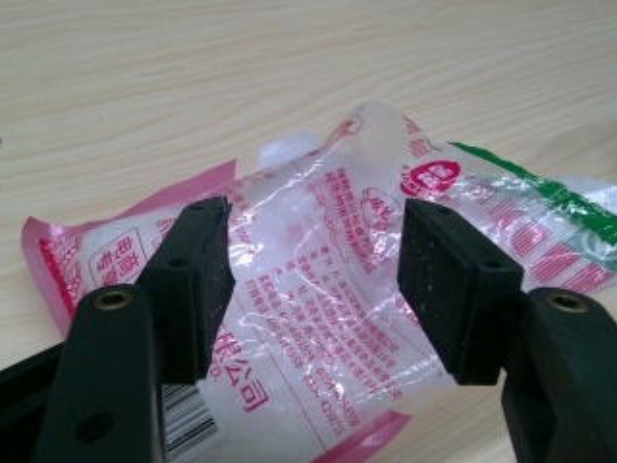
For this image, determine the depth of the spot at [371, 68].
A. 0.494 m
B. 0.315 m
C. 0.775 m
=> B. 0.315 m
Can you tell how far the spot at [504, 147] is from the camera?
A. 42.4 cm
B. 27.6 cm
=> B. 27.6 cm
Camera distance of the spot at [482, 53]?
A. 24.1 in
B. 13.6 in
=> B. 13.6 in
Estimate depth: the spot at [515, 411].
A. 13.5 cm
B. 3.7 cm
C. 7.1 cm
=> C. 7.1 cm
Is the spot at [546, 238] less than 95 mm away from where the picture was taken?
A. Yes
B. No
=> B. No
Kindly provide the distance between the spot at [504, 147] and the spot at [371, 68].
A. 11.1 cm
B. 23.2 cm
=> A. 11.1 cm
